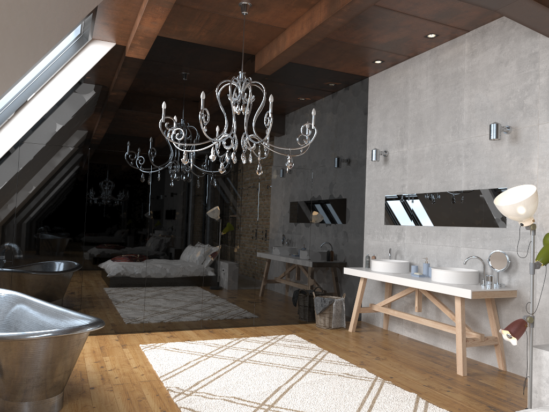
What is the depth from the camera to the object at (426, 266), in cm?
516.7
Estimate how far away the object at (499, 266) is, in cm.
438.5
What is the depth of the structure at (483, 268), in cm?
457.0
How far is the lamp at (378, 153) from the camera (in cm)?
611.8
